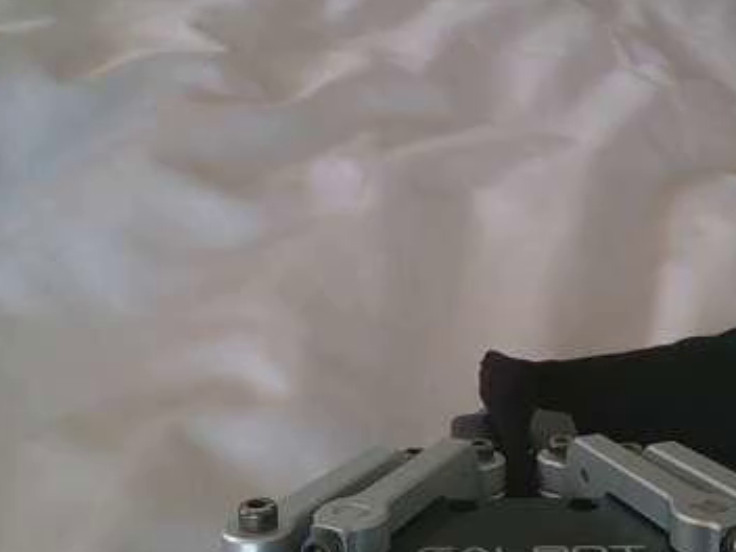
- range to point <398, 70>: 0.457 m
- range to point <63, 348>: 0.242 m
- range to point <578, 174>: 0.358 m
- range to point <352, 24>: 0.529 m
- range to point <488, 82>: 0.471 m
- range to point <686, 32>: 0.710 m
